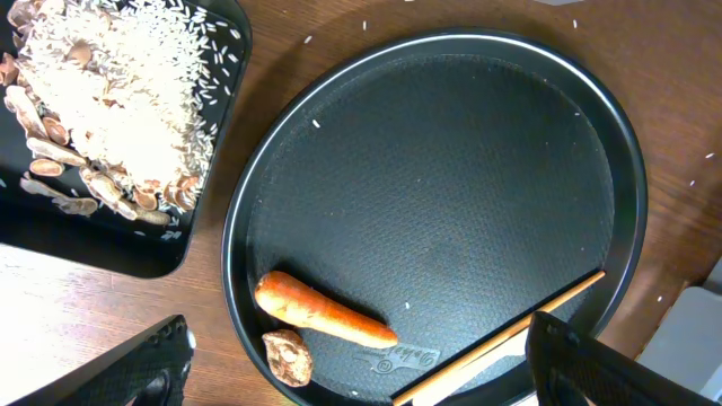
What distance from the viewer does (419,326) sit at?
339 mm

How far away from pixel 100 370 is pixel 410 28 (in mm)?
264

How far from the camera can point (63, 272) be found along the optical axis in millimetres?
275

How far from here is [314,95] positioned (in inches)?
9.73

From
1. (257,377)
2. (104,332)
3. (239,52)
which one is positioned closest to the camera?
(239,52)

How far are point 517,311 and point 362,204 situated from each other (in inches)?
7.55

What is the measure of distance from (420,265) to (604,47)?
23.0cm

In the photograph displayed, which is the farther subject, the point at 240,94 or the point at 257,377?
the point at 257,377

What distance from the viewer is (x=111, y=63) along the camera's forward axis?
0.749 feet

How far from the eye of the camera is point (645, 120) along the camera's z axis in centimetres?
31.5

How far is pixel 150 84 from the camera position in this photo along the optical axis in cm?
23.8

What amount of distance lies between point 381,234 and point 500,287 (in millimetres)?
130

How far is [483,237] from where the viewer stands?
12.63 inches

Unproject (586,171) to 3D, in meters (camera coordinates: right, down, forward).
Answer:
(0.195, -0.028, 0.317)

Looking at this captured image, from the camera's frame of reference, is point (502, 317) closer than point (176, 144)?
No

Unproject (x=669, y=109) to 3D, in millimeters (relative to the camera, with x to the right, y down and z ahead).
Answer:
(268, -82, 316)

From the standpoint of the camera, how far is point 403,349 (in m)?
0.34

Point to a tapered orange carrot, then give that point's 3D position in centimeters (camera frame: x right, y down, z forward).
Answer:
(322, 312), at (-3.2, 8.6, 29.0)
